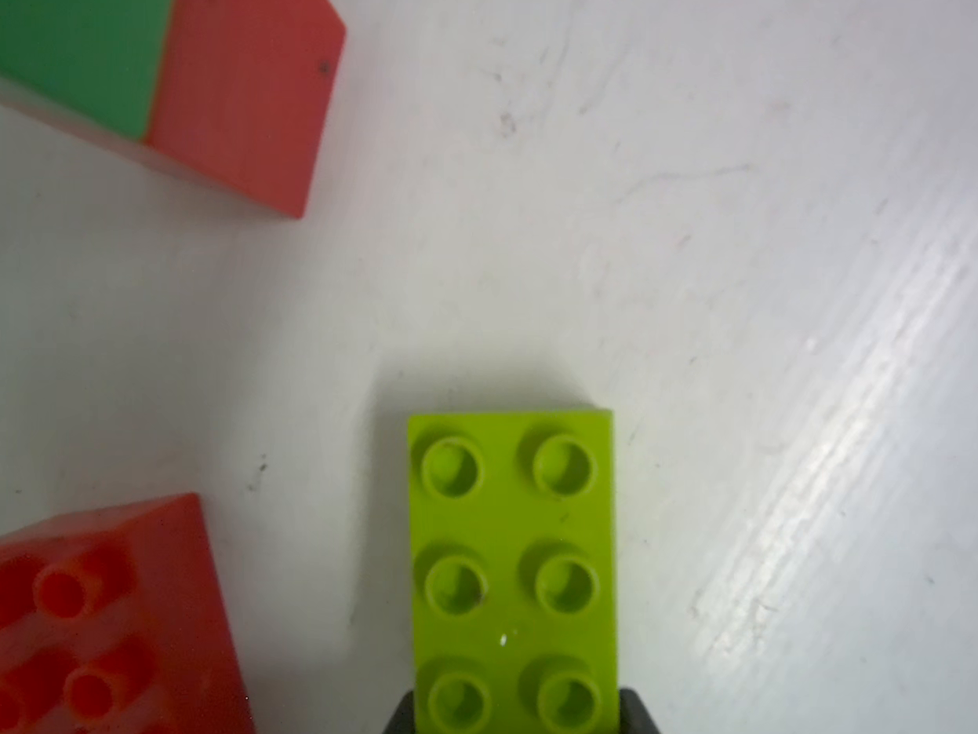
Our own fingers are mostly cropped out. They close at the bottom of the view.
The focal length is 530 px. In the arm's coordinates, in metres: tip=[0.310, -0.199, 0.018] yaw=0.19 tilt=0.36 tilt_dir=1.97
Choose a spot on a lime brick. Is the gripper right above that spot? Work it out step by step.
Lime brick: at (514, 587)
Spot straight below the gripper: (526, 715)
Gap right in the picture: about -0.002 m
Gap up in the picture: about 0.027 m
Picture right, in the arm's axes = (cos(yaw), sin(yaw)) = (cos(0.19), sin(0.19)) = (0.982, 0.189)
Picture up, in the arm's axes = (-sin(yaw), cos(yaw)) = (-0.189, 0.982)
Move = gap right * picture right + gap up * picture up = -0.002 * (0.982, 0.189) + 0.027 * (-0.189, 0.982) = (-0.007, 0.026) m
Target = tip + move = (0.310, -0.199) + (-0.007, 0.026) = (0.303, -0.173) m
Length of the move = sqrt((-0.007)^2 + 0.026^2) = 0.027 m
Lined up (within 0.02 m)? 0.027 >= 0.02, so no
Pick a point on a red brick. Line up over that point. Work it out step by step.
Red brick: at (105, 687)
Spot straight below the gripper: (526, 715)
Gap right in the picture: about -0.070 m
Gap up in the picture: about 0.009 m
Picture right, in the arm's axes = (cos(yaw), sin(yaw)) = (cos(0.19), sin(0.19)) = (0.982, 0.189)
Picture up, in the arm's axes = (-sin(yaw), cos(yaw)) = (-0.189, 0.982)
Move = gap right * picture right + gap up * picture up = -0.070 * (0.982, 0.189) + 0.009 * (-0.189, 0.982) = (-0.070, -0.004) m
Target = tip + move = (0.310, -0.199) + (-0.070, -0.004) = (0.240, -0.203) m
Length of the move = sqrt((-0.070)^2 + (-0.004)^2) = 0.070 m
Already lined up (within 0.02 m)? 0.070 >= 0.02, so no
